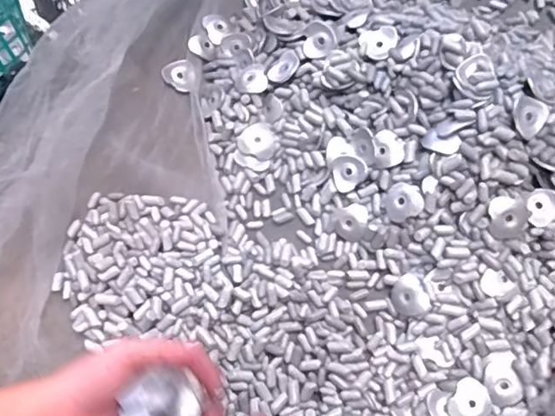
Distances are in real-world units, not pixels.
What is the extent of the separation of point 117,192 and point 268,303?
0.620 ft

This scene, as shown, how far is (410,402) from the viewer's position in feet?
1.575

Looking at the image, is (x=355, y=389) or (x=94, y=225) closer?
(x=355, y=389)

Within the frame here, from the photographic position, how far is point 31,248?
523 mm

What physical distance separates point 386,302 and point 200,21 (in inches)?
14.25

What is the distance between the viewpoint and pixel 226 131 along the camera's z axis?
575 millimetres

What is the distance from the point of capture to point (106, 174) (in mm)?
557

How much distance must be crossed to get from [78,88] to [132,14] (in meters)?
0.094

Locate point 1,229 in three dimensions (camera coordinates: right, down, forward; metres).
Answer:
(-0.252, 0.020, 0.522)

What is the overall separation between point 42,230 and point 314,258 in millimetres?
255

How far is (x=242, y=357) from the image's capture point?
19.70 inches

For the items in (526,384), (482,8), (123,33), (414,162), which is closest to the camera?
(526,384)

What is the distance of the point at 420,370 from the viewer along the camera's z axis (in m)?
0.482

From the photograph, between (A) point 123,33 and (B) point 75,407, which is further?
(A) point 123,33

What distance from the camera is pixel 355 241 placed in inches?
21.09

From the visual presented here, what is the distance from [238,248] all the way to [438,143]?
0.207 metres

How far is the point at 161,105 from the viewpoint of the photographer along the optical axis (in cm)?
60.0

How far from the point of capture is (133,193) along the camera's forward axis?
0.563m

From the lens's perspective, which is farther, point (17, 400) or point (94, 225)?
point (94, 225)

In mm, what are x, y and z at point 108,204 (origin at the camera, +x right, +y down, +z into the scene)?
(-164, -4, 554)

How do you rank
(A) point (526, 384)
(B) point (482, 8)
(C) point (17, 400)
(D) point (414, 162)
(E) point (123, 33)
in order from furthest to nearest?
(B) point (482, 8) > (E) point (123, 33) > (D) point (414, 162) > (A) point (526, 384) > (C) point (17, 400)

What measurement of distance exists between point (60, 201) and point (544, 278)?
0.445 meters

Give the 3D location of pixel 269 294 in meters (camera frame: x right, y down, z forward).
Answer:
(-0.007, 0.079, 0.513)
